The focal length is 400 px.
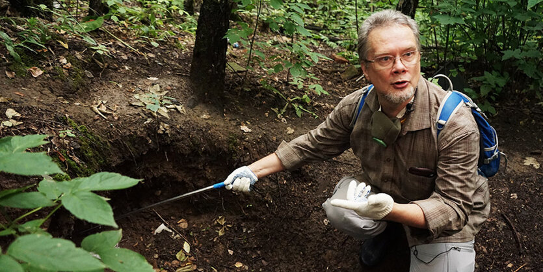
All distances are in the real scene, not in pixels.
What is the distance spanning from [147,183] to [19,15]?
180 centimetres

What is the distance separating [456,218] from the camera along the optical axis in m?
2.04

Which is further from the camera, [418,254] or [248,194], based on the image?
[248,194]

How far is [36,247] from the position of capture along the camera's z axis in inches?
37.3

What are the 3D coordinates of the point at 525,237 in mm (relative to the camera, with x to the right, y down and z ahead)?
(1948, 779, 3037)

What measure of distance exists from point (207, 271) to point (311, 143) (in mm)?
1241

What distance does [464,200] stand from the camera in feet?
6.79

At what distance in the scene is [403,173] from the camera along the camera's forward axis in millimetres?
2371

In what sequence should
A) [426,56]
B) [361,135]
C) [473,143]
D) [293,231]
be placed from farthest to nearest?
[426,56] > [293,231] > [361,135] > [473,143]

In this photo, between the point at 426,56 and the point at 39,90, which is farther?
the point at 426,56

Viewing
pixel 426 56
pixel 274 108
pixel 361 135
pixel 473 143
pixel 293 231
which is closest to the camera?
pixel 473 143

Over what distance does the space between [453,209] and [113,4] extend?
3854 millimetres

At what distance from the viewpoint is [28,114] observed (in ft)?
8.43

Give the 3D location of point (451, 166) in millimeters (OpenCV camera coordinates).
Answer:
(940, 161, 2070)

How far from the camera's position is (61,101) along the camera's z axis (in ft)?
9.37

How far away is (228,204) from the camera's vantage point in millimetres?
3328

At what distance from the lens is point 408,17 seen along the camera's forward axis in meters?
2.25

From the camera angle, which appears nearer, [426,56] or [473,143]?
[473,143]

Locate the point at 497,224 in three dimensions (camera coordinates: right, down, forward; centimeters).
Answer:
(178, 69, 312)

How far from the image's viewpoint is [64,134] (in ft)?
8.46

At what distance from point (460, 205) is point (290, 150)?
3.49 feet

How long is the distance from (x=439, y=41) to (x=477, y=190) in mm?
3463

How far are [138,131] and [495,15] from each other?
366 cm
